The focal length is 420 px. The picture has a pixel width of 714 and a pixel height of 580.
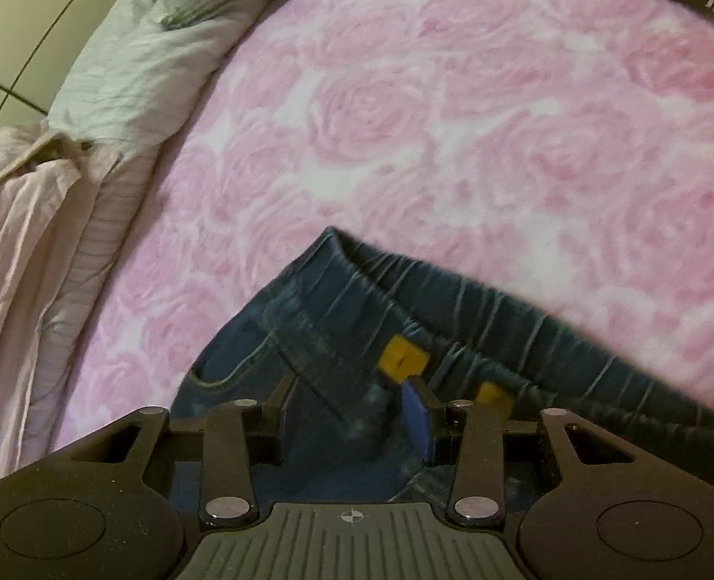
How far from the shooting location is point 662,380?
191mm

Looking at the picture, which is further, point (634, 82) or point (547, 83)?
point (547, 83)

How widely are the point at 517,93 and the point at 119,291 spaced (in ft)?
1.709

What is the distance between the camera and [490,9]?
1.092 feet

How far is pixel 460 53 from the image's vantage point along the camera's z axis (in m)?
0.337

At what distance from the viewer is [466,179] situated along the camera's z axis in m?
0.300

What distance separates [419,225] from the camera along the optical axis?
311 mm

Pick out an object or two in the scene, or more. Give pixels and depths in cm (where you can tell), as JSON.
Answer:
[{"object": "jeans", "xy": [352, 322]}, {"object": "pink blanket", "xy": [523, 117], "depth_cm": 28.7}]

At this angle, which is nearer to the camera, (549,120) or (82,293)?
(549,120)

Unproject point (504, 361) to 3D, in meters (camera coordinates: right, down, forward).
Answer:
(0.083, 0.040, 0.225)

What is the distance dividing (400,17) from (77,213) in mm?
459

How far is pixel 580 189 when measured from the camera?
0.817ft

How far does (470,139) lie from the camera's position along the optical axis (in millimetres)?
307

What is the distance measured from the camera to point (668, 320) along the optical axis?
0.649ft

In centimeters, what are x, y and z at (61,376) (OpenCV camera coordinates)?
(-43.6, 13.0, 50.6)

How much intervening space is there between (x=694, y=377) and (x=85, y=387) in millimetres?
663

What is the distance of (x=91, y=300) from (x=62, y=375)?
12.9 cm

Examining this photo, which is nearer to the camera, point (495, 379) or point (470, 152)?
point (495, 379)
